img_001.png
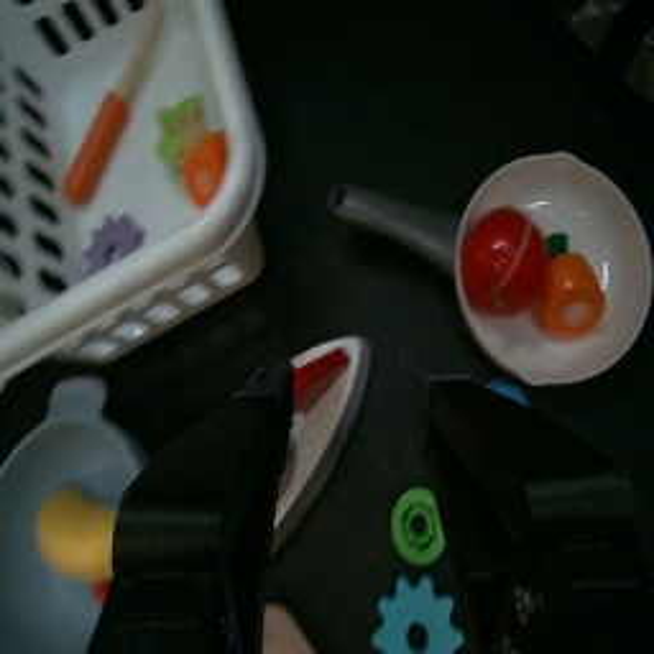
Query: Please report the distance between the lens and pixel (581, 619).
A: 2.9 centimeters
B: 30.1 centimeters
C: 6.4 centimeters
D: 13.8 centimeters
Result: C
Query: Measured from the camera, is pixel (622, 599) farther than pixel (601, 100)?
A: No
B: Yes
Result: A
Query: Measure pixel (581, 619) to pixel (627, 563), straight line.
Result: 1.4 centimeters.
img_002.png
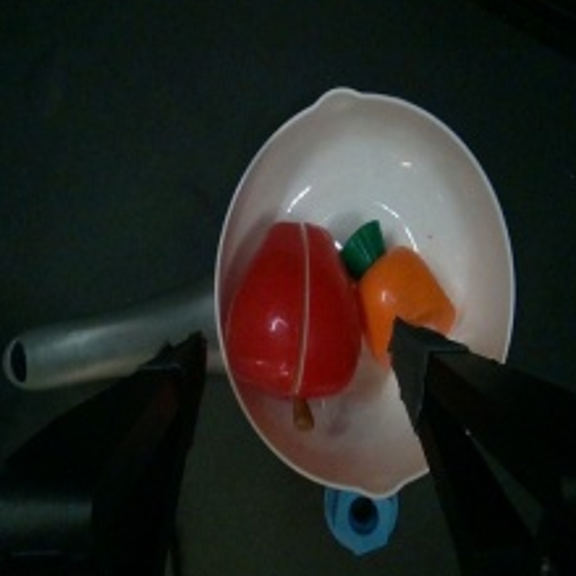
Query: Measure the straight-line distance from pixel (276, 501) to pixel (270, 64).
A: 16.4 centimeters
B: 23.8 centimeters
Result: A
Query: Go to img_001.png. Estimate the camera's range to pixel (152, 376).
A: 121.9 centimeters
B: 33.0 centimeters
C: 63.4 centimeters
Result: B
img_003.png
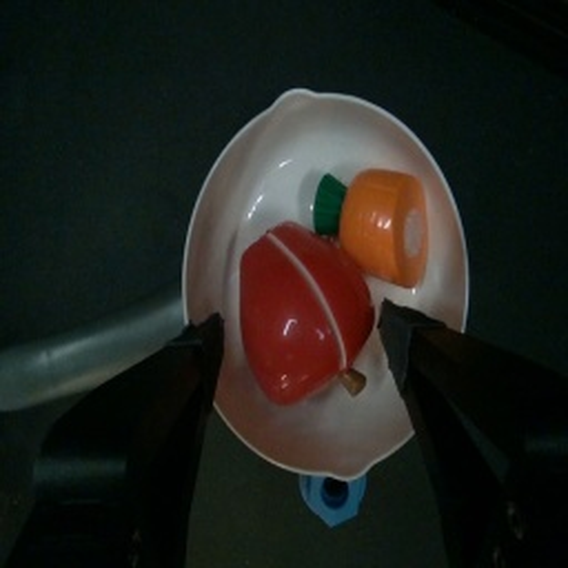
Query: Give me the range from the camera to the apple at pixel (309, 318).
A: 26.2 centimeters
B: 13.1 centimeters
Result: B
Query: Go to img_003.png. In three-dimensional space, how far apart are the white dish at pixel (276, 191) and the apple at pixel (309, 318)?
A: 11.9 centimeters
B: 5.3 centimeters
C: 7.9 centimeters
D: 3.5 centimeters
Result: B
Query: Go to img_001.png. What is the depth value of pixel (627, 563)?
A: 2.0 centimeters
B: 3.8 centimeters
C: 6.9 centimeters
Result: C
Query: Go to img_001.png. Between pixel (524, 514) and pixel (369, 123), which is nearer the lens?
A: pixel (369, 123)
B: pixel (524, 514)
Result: B
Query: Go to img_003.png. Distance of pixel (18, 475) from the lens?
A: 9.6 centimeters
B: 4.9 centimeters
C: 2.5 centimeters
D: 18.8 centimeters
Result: D
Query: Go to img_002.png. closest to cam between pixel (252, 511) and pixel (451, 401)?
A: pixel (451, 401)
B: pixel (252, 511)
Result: A
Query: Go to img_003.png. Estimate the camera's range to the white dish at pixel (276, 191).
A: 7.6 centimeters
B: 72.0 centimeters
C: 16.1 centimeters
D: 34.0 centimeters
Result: C
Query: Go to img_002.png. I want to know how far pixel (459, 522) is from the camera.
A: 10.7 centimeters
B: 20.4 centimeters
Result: A
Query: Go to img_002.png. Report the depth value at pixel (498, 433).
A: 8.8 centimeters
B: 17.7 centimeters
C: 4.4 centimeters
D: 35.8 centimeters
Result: A
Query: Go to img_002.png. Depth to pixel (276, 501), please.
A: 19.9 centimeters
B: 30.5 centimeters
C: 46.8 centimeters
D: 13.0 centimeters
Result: A
